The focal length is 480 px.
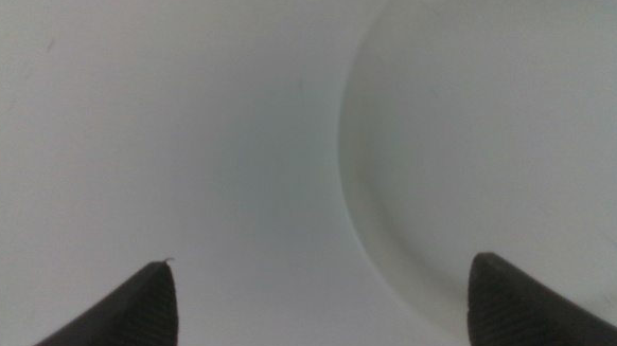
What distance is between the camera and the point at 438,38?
222 millimetres

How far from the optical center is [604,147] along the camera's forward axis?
0.223m

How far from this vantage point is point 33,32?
226 millimetres

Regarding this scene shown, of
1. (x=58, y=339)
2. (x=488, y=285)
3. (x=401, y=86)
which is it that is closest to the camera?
(x=58, y=339)

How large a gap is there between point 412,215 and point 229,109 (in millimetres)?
99

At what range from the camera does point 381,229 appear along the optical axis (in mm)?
225

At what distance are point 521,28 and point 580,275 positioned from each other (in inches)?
4.67

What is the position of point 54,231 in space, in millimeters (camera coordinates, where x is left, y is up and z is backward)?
(119, -27, -227)

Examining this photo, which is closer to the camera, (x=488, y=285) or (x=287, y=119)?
(x=488, y=285)

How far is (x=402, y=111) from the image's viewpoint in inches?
8.77

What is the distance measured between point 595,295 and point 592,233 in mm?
30

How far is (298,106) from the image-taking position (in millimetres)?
225

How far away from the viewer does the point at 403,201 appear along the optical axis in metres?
0.224

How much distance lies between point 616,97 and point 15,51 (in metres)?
0.281

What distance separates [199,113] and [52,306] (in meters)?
0.114

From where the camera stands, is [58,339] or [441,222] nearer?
[58,339]

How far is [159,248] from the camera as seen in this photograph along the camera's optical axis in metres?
0.227

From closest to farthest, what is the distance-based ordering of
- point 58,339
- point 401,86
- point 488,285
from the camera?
point 58,339
point 488,285
point 401,86

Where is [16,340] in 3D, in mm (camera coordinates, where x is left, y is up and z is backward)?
(138, -79, -228)

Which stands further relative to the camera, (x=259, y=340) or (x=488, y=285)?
(x=259, y=340)

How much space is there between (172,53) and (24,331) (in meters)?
0.149

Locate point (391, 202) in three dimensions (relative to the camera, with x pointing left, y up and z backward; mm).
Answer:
(-39, -14, -224)

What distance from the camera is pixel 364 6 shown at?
0.223 m
